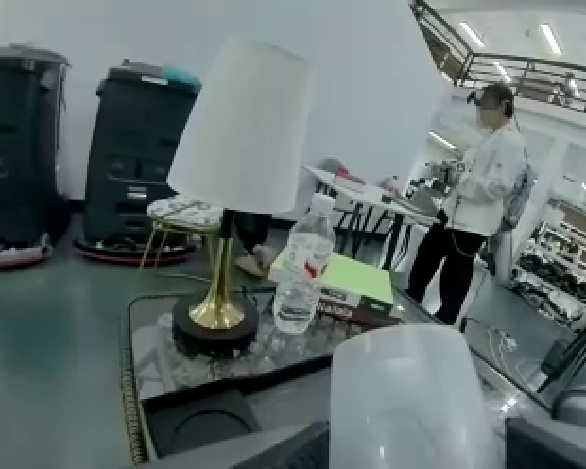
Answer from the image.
Operator: Is the tray at <206, 422> more in the foreground than the surface at <390, 456>?
Robot: No.
Operator: Depth to the surface at <335, 439>, please. (Unit: centimeters) A rough figure will do. Write numbers in words.
Robot: Seven centimetres.
Operator: Could you figure out which of the cup at <416, 466> and the surface at <165, 449> is farther away?
Robot: The surface at <165, 449>.
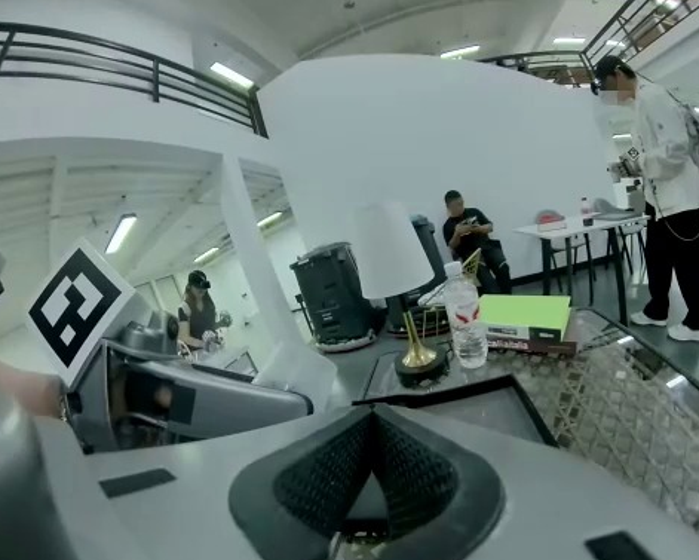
Operator: Is the surface at <490, 113> more in the foreground than the tray at <484, 403>?
Robot: No.
Operator: Depth to the surface at <175, 253>, please. (Unit: centimeters) A rough figure will do. Write numbers in words.
Robot: Four hundred forty-eight centimetres.
Operator: Could you figure out which of the surface at <529, 437> and the surface at <346, 251> is farther away?
Robot: The surface at <346, 251>.
